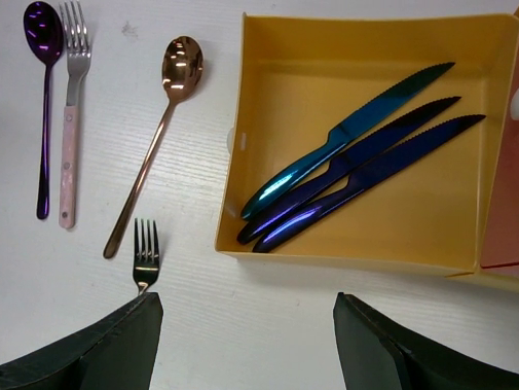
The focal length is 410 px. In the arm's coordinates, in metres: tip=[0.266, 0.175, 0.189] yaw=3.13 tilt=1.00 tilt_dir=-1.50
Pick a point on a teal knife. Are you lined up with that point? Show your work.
Teal knife: at (388, 102)
Where the gripper would land if lowered straight down: (281, 301)
Error right in the picture ~ 0.094 m
Error up in the picture ~ 0.164 m
Picture right, in the arm's axes = (cos(yaw), sin(yaw)) = (cos(3.13), sin(3.13)) = (-1.000, 0.012)
Picture up, in the arm's axes = (-sin(yaw), cos(yaw)) = (-0.012, -1.000)
Move = error right * picture right + error up * picture up = 0.094 * (-1.000, 0.012) + 0.164 * (-0.012, -1.000) = (-0.096, -0.163) m
Target = tip + move = (0.266, 0.175) + (-0.096, -0.163) = (0.170, 0.012) m
Length of the move = sqrt((-0.096)**2 + (-0.163)**2) = 0.189 m
Lined up (within 0.02 m)? 0.189 >= 0.02, so no
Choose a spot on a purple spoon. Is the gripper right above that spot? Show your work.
Purple spoon: at (44, 31)
Where the gripper would land if lowered straight down: (281, 301)
Error right in the picture ~ -0.217 m
Error up in the picture ~ 0.257 m
Picture right, in the arm's axes = (cos(yaw), sin(yaw)) = (cos(3.13), sin(3.13)) = (-1.000, 0.012)
Picture up, in the arm's axes = (-sin(yaw), cos(yaw)) = (-0.012, -1.000)
Move = error right * picture right + error up * picture up = -0.217 * (-1.000, 0.012) + 0.257 * (-0.012, -1.000) = (0.214, -0.260) m
Target = tip + move = (0.266, 0.175) + (0.214, -0.260) = (0.480, -0.085) m
Length of the move = sqrt(0.214**2 + (-0.260)**2) = 0.337 m
Lined up (within 0.02 m)? 0.337 >= 0.02, so no
